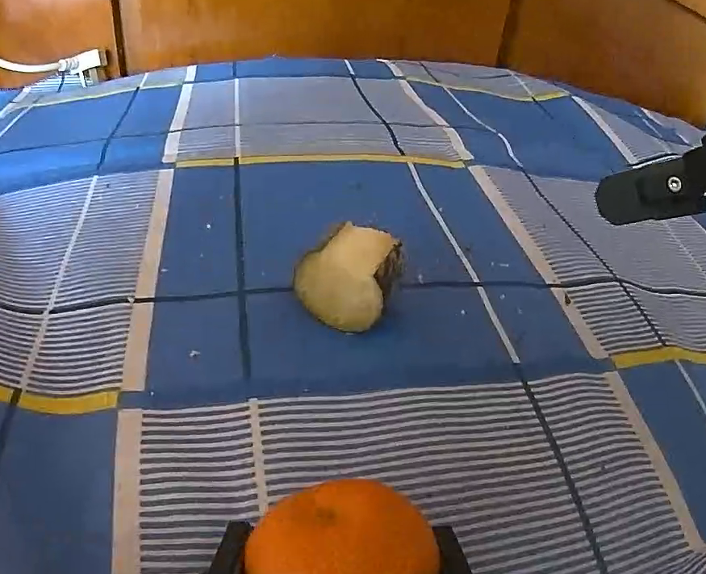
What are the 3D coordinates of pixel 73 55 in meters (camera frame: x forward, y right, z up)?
(0.388, -0.257, 0.242)

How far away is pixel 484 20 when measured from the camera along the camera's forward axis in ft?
1.532

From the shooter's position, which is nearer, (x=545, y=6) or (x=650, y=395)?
(x=650, y=395)

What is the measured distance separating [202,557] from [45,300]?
126 millimetres

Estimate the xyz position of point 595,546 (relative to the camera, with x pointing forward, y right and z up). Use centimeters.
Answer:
(11.7, 7.2, -7.1)

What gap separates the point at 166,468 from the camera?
0.124m

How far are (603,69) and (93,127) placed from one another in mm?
553

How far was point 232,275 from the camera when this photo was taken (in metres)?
0.192

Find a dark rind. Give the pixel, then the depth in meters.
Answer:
(390,269), 0.168 meters

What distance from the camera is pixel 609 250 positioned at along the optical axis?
9.60 inches

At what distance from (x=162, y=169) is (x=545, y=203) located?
21.2cm

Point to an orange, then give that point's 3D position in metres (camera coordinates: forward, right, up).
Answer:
[340,571], at (0.077, -0.002, -0.050)

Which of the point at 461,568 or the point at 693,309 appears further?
the point at 693,309

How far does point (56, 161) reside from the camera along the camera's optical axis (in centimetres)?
25.5

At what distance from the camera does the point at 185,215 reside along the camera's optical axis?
221 millimetres

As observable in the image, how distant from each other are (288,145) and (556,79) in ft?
1.338

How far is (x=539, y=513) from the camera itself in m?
0.125

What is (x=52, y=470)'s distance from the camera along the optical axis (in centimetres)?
11.6

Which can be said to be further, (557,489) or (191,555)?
(557,489)
